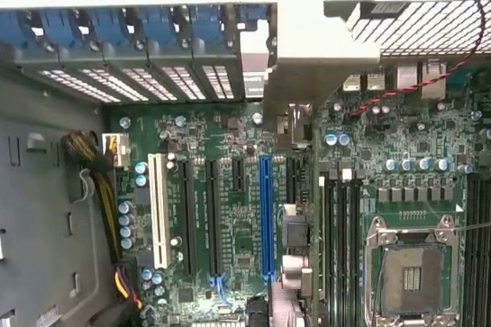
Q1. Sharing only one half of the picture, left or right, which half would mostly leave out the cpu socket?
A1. left

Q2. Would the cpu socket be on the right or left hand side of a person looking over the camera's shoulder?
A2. right

